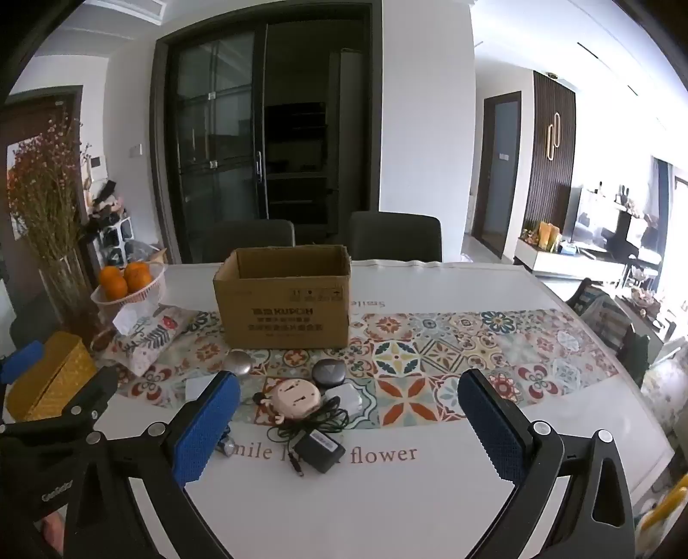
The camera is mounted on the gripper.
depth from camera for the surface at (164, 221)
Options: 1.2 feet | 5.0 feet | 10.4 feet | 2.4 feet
5.0 feet
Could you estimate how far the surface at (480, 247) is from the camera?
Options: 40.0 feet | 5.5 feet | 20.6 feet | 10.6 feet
10.6 feet
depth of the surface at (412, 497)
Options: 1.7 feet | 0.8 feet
0.8 feet
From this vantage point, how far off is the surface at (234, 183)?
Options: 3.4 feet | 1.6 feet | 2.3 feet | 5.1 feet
5.1 feet
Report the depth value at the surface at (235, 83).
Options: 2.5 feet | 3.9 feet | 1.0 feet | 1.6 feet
3.9 feet
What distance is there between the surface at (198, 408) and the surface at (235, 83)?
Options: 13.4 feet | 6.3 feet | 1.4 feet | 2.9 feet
6.3 feet
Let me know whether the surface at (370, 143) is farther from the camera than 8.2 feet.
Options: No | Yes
No
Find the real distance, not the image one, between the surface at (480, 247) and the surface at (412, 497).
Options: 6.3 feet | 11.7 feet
11.7 feet
